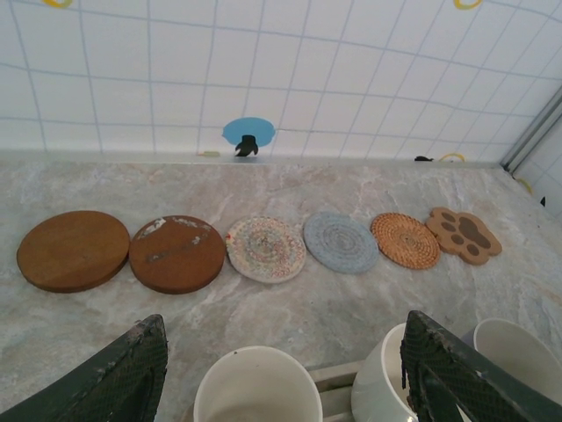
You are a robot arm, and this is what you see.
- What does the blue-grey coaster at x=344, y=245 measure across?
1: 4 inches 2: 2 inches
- 1
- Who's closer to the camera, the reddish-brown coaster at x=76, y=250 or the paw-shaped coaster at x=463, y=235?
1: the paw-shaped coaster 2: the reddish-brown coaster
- 2
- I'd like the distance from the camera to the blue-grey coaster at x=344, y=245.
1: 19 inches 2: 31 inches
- 1
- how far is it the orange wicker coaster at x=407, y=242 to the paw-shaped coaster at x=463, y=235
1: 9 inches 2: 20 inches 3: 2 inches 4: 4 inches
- 4
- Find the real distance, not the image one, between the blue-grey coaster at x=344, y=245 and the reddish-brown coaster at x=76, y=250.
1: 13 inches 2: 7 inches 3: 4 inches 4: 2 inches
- 1
